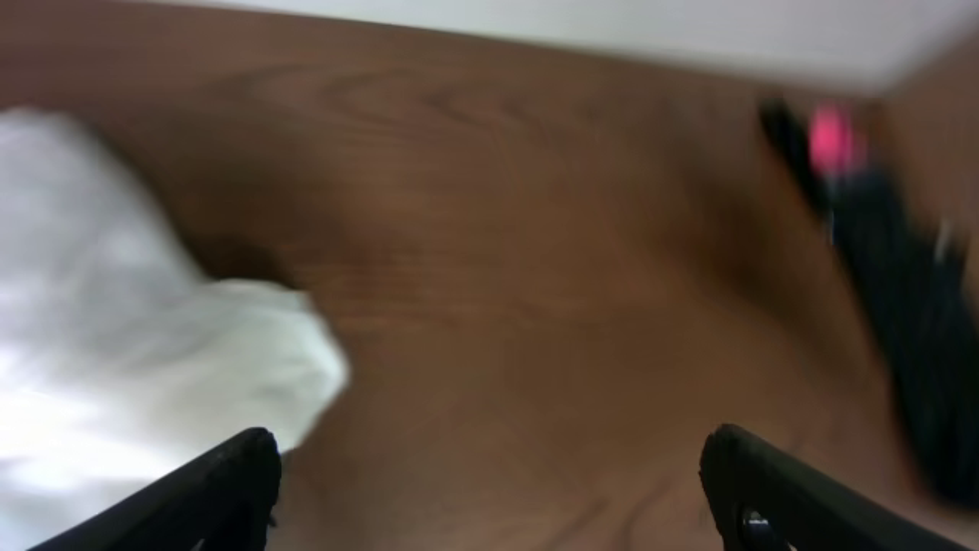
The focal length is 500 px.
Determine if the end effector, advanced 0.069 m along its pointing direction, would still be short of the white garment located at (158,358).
yes
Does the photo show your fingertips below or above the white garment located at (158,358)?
below
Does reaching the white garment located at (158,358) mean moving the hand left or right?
left
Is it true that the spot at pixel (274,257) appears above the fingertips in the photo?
yes
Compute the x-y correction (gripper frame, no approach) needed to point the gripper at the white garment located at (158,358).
0.179 m to the left / 0.083 m down
